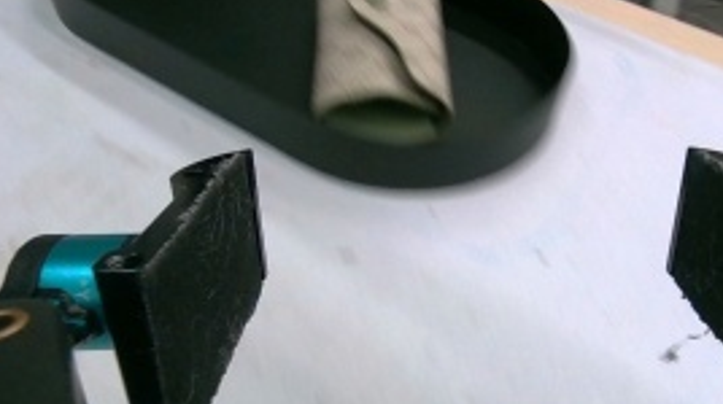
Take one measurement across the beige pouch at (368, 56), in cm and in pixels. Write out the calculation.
True size ≈ 5.9 cm
Edges: (316, 56), (446, 56)
Size in pixels = 446 - 316 = 130 px
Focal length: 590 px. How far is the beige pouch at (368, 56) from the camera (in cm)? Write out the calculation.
Distance = focal length * true size / size in pixels = 590 * 5.9 / 130 = 26.8 cm
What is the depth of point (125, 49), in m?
0.274
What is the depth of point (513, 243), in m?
0.236
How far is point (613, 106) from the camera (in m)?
0.302
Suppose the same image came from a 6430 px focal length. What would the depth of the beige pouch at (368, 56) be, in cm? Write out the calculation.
Distance = focal length * true size / size in pixels = 6430 * 5.9 / 130 = 291.8 cm
